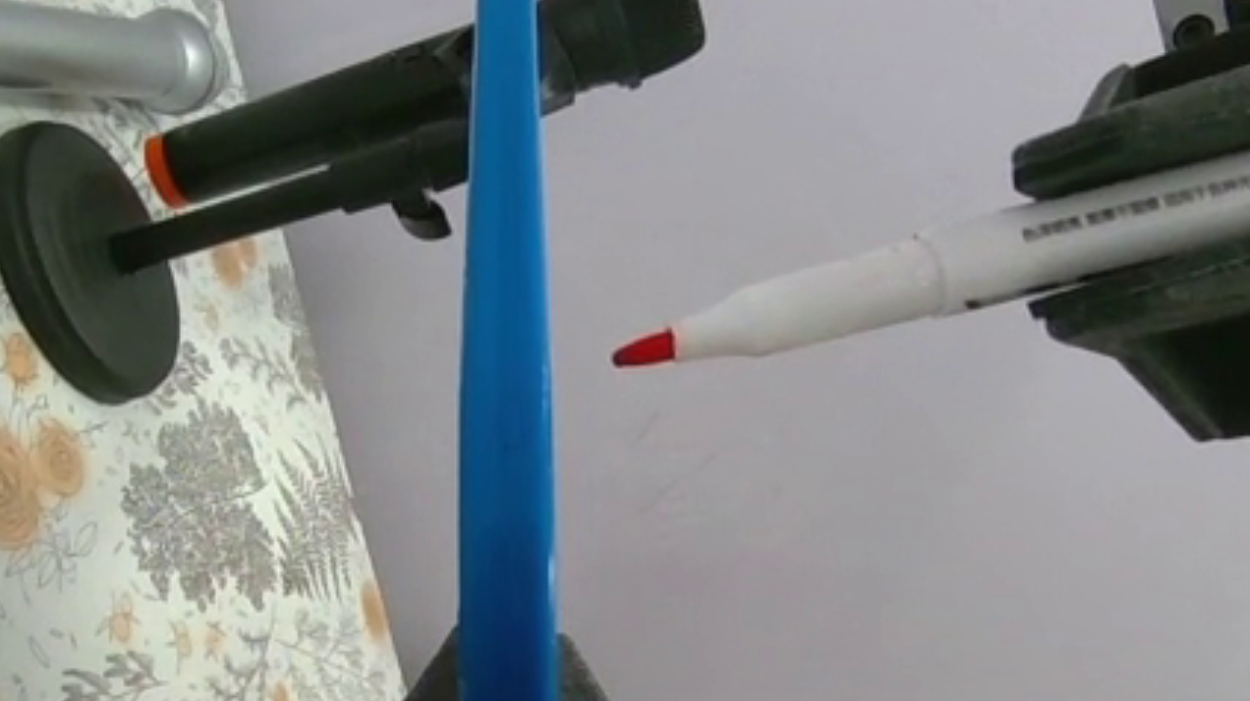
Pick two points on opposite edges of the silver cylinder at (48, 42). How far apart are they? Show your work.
Actual size ~ 3.2 cm
Edges: (45, 89), (51, 7)
Size in pixels = sqrt((51 - 45)**2 + (89 - 7)**2) = 82 px
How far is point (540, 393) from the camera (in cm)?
9.4
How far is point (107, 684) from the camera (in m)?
0.42
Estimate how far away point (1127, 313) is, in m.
0.12
